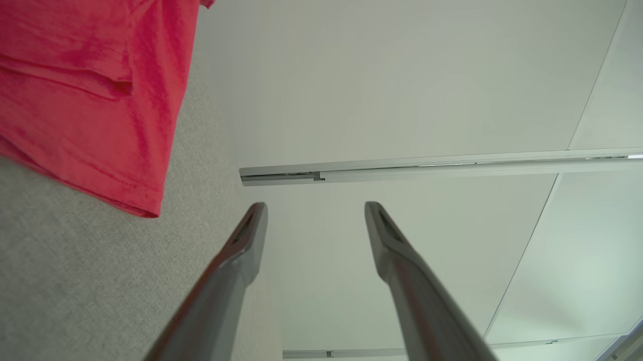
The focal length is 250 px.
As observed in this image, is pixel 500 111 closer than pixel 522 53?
No

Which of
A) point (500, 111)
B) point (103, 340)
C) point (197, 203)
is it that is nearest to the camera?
point (103, 340)

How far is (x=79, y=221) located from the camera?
130 mm

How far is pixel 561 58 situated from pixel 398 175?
516mm

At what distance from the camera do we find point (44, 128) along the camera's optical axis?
0.099 m

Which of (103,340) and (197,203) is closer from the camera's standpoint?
(103,340)

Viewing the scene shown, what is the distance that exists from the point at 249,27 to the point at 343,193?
1.694ft

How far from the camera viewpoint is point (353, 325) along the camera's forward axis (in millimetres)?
1134

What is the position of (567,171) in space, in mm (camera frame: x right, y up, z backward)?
(782, 62, -749)

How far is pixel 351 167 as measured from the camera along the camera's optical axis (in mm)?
763

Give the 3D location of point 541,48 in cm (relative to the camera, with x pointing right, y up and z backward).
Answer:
(56.5, 36.6, -60.1)

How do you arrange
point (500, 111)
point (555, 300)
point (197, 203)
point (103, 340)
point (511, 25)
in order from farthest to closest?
point (555, 300) → point (500, 111) → point (511, 25) → point (197, 203) → point (103, 340)

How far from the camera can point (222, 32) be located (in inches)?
23.07

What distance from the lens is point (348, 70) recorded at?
0.629 meters

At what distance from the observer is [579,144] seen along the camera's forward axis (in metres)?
0.715

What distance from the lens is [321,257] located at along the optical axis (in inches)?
36.81

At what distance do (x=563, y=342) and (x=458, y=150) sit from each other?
4.369ft

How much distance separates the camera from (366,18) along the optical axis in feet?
1.881

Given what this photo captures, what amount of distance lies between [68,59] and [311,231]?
79.8 centimetres

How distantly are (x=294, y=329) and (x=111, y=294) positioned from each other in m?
1.158

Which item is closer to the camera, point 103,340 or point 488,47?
point 103,340

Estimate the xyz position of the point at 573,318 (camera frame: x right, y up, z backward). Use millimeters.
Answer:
(1216, -610, -1110)

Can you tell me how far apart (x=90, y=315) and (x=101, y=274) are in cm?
2.2
